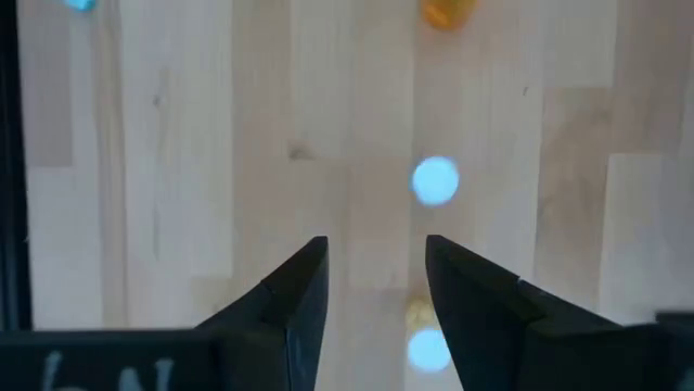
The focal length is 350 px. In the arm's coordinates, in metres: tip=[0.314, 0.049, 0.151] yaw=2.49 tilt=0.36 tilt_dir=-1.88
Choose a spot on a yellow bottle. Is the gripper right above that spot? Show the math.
Yellow bottle: pixel (451, 20)
Going straight down, the gripper lands at: (384, 215)
Gap right in the image ≈ 0.047 m
Gap up in the image ≈ 0.141 m
Image right, in the arm's axes = (cos(yaw), sin(yaw)) = (cos(2.49), sin(2.49)) = (-0.795, 0.606)
Image up, in the arm's axes = (-sin(yaw), cos(yaw)) = (-0.606, -0.795)
Move = gap right × image right + gap up × image up = 0.047 × (-0.795, 0.606) + 0.141 × (-0.606, -0.795) = (-0.123, -0.084) m
New position = tip + move = (0.314, 0.049) + (-0.123, -0.084) = (0.191, -0.035) m
Length of the move = √((-0.123)² + (-0.084)²) = 0.149 m
Lined up (within 0.02 m)? 0.149 ≥ 0.02, so no
